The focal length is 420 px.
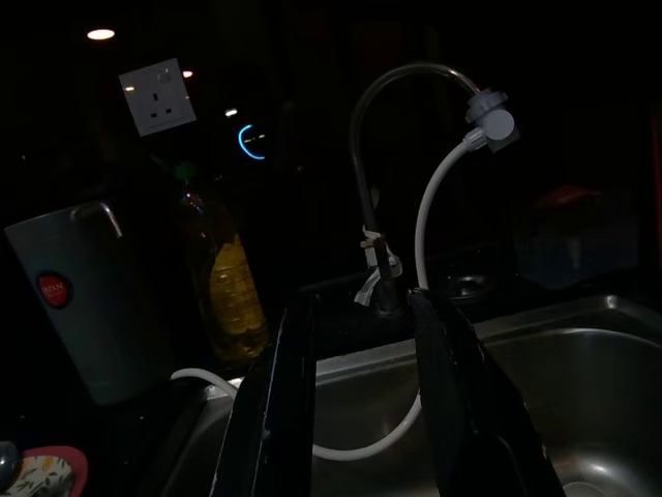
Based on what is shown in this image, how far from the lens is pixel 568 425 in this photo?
0.47 metres

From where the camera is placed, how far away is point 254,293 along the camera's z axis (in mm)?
530

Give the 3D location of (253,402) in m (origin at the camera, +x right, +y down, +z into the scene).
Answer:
(-0.013, 0.027, 0.070)

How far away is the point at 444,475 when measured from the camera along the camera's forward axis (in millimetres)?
71

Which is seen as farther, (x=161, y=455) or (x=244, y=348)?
(x=244, y=348)

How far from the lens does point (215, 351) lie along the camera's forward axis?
0.55m

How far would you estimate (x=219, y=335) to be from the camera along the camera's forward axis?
0.55 meters

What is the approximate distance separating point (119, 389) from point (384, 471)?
0.33 metres

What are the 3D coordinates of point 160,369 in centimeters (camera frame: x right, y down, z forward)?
(-20.6, 15.7, 50.9)

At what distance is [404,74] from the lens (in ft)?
1.45

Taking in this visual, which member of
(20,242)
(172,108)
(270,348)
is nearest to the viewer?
(270,348)

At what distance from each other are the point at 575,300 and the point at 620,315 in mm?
45

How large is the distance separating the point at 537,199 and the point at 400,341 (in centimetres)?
24.6

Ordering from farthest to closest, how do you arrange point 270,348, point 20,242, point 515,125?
point 20,242
point 515,125
point 270,348

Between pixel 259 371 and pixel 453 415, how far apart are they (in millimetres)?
35

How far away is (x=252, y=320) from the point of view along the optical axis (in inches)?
21.08

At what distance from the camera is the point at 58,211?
0.45 m

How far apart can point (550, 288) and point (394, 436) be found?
0.851 ft

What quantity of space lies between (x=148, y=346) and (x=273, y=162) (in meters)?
0.28

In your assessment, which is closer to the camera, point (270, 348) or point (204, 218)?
point (270, 348)

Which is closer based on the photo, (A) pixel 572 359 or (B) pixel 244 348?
(A) pixel 572 359

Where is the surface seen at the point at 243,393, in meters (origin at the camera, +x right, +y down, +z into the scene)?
(-0.015, 0.027, 0.073)

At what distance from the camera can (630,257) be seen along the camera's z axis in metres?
0.49
